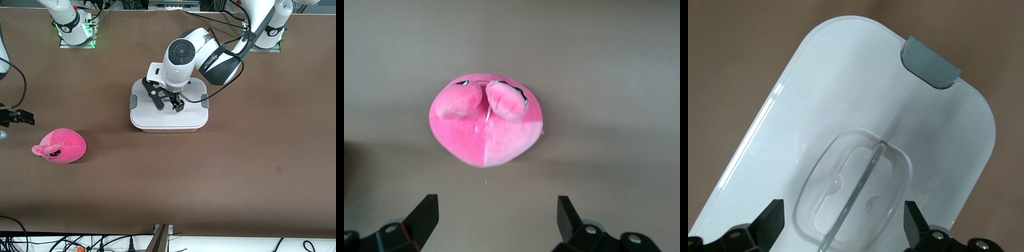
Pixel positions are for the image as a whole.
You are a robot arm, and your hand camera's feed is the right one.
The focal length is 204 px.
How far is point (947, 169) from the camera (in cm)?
22.5
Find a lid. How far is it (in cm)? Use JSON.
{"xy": [846, 94], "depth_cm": 20.7}
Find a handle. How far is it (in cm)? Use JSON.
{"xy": [857, 191], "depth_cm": 21.4}
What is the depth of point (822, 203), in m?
0.211
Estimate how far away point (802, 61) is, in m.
0.188
